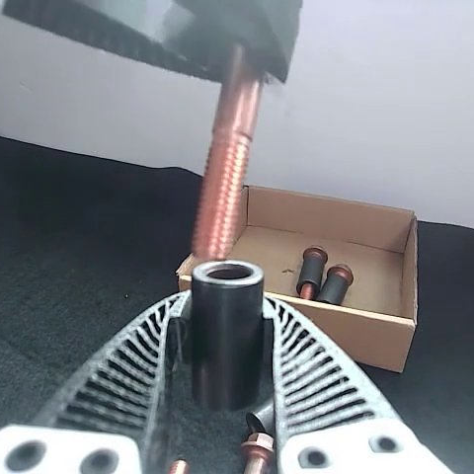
Prompt: Tell me the width of the dark cylindrical metal sleeve at (226,288) in the real world.
Response: 2.0 cm wide.

Prompt: Measure longest side of the dark cylindrical metal sleeve at (226,288).
Response: 4.0 cm end to end.

Prompt: what depth is the dark cylindrical metal sleeve at (226,288) at
Response: It's roughly 11.4 cm from the lens.

